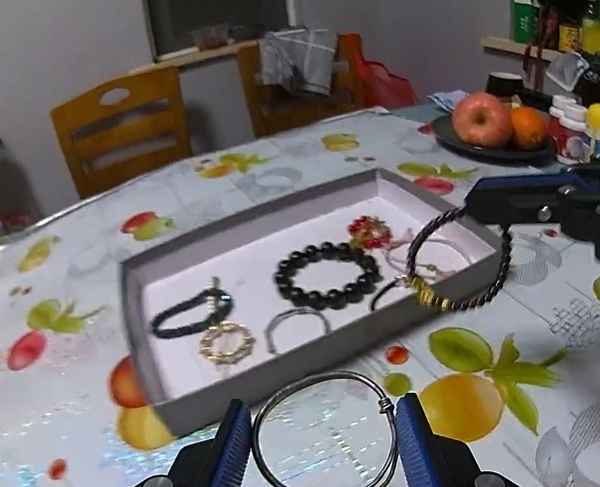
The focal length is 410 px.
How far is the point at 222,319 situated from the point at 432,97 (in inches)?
26.16

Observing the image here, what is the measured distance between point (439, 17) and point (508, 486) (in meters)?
1.449

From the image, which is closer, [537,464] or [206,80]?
[537,464]

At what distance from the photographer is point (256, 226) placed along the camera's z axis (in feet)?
1.357

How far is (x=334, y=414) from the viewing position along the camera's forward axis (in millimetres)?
236

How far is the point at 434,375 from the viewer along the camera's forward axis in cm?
24.9

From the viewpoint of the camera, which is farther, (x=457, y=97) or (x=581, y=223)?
(x=457, y=97)

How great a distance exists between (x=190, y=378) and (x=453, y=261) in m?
0.243

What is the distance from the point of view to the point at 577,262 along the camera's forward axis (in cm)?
32.9

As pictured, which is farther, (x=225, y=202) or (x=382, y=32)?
(x=382, y=32)

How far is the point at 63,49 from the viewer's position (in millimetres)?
1036

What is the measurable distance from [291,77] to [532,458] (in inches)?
48.32

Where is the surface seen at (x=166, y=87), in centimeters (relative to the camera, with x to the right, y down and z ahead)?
(-40.5, -48.4, 113.1)

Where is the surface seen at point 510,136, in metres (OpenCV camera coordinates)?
(0.295, -0.164, 0.515)

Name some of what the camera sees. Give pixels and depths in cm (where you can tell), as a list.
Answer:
- grey tray (221, 395)
- dark beaded bracelet (459, 267)
- table (589, 401): 20.4 cm
- silver wire bangle (322, 444)

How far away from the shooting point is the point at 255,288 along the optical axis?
351 millimetres

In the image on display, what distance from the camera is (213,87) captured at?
52.08 inches

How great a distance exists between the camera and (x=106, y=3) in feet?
3.397
